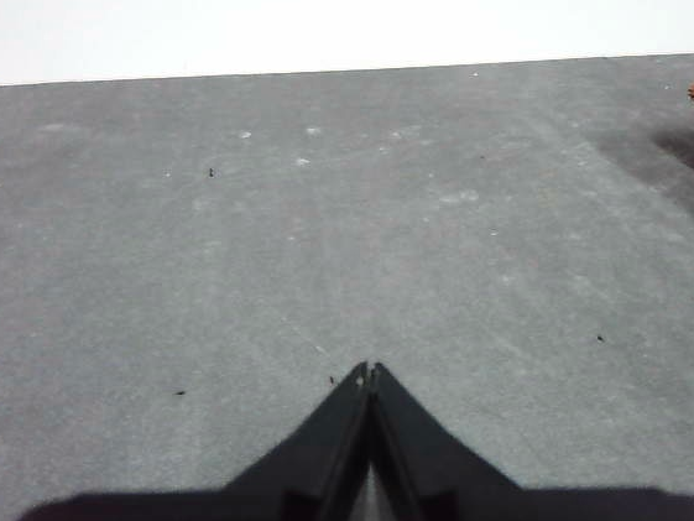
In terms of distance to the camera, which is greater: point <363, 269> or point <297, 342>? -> Of point <363, 269> and point <297, 342>, the more remote from the camera is point <363, 269>.
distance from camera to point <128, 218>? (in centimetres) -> The z-distance from the camera to point <128, 218> is 41.0 cm.
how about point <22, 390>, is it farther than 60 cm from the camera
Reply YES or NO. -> NO.
